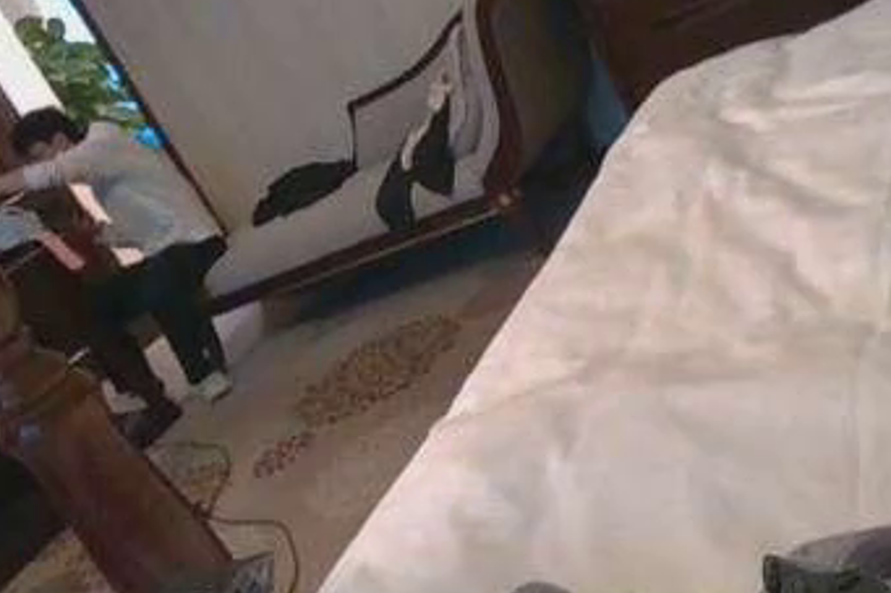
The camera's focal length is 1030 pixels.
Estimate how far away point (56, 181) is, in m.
3.590
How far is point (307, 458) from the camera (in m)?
2.796
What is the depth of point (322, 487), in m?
2.585
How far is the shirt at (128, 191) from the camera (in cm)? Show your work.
Physical size ~ 55.8 cm
Edge pixels: (66, 152), (200, 238)
Apparent size = sqrt((200 - 66)**2 + (238 - 152)**2) = 159 px
Distance = focal length * physical size / apparent size = 1030 * 55.8 / 159 = 361.5 cm
